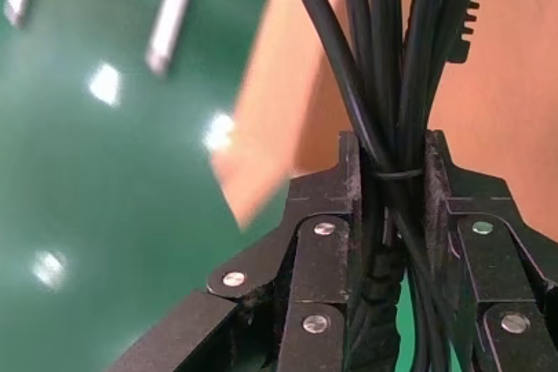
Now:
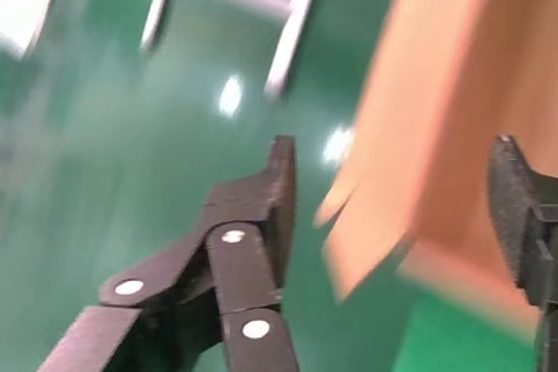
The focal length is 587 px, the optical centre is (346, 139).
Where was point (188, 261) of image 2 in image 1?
on the gripper
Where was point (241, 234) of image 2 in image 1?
on the gripper
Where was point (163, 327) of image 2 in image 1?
on the gripper
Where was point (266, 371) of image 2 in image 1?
on the gripper
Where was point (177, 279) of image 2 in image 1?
on the gripper
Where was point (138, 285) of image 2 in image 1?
on the gripper
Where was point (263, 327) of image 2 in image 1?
on the gripper
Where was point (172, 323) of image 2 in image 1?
on the gripper
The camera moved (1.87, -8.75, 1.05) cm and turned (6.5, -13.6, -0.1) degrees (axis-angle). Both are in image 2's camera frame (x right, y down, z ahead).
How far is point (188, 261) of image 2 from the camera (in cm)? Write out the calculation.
Match in image 1: it moves with the camera, so can't triangulate
Depth: about 11.2 cm
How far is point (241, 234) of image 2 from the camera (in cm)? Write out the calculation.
Match in image 1: it moves with the camera, so can't triangulate
Depth: about 11.7 cm
